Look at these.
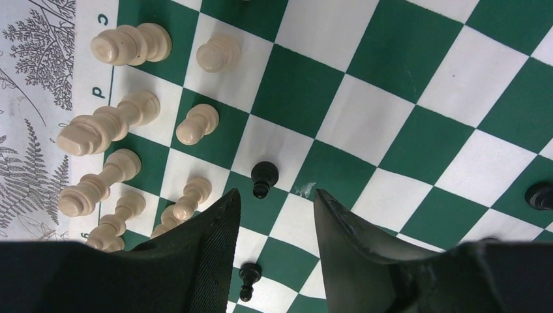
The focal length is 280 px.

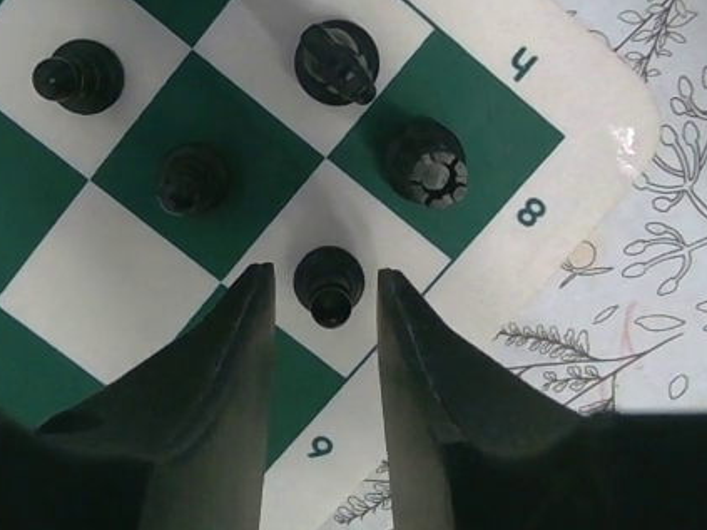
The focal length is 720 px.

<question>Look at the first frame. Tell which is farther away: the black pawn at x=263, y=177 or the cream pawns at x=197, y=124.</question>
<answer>the black pawn</answer>
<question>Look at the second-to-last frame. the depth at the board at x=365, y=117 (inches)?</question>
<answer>5.7 inches</answer>
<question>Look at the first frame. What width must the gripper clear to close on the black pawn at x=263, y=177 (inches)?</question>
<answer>0.5 inches</answer>
